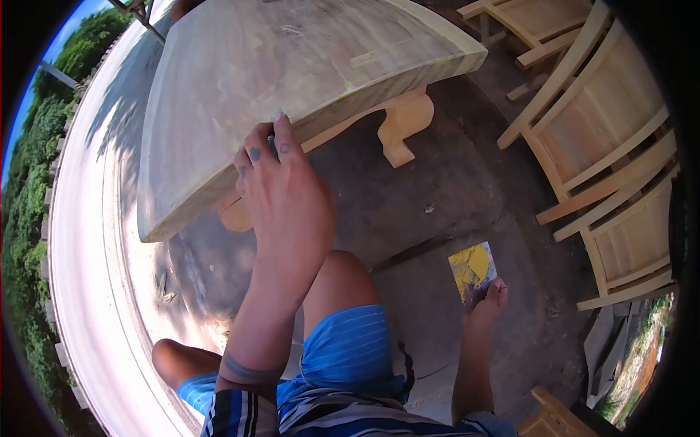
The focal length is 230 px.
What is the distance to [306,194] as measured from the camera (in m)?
0.164

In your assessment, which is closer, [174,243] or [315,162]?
[315,162]

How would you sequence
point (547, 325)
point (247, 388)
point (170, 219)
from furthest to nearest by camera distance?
point (547, 325) > point (170, 219) > point (247, 388)

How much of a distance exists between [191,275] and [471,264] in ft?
3.148

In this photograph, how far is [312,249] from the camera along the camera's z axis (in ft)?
0.571

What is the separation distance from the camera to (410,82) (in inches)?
10.21

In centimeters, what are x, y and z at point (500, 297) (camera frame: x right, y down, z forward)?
(27.8, 12.4, 31.3)

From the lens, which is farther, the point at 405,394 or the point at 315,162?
the point at 315,162

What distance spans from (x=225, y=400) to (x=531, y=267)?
0.918 meters

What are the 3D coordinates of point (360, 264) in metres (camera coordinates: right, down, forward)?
(0.032, 0.072, 0.434)

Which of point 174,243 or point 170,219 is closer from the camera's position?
point 170,219

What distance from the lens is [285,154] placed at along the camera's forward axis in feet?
0.539

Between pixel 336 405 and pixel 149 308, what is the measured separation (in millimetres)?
1360

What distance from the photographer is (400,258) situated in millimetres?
676

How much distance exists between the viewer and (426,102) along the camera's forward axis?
0.394m

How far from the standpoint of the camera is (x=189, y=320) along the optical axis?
89.0cm

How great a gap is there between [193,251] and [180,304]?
1.374ft

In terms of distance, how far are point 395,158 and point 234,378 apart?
643 millimetres

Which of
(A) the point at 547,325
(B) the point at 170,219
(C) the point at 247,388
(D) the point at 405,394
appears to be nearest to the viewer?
(C) the point at 247,388

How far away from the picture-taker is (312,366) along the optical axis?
39.1 cm

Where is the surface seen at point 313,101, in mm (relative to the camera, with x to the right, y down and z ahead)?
(-37, -152, 240)

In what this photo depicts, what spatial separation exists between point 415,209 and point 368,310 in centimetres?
40.2

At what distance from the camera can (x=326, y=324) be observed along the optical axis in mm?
379
